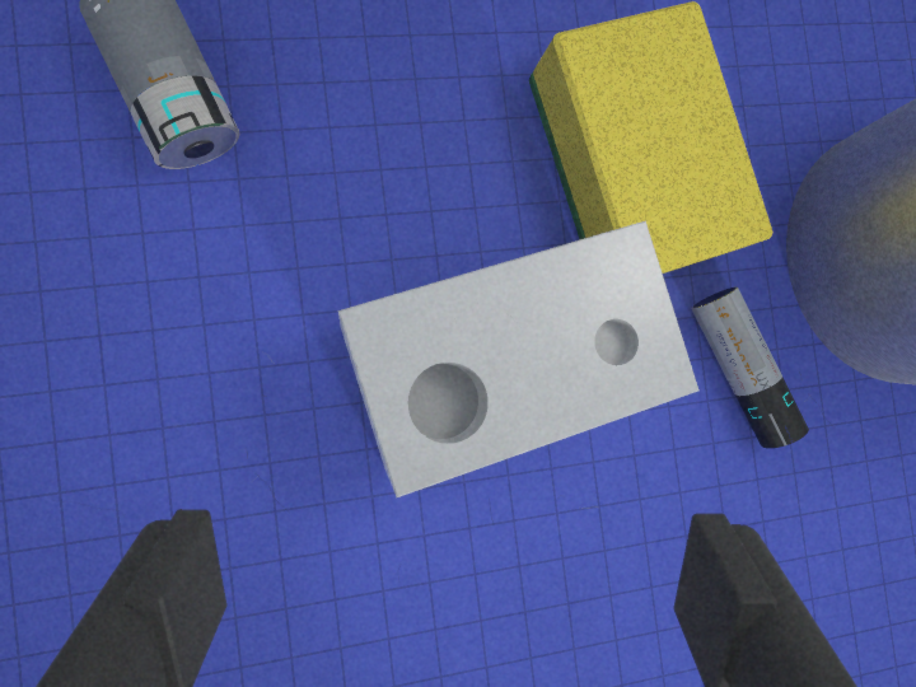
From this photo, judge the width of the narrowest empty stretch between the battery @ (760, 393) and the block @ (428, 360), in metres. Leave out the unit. 0.040
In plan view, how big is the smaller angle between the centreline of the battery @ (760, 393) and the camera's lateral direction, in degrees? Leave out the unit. 62
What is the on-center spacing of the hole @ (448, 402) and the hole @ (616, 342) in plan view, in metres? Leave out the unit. 0.061
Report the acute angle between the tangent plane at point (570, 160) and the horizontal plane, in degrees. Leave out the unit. 90
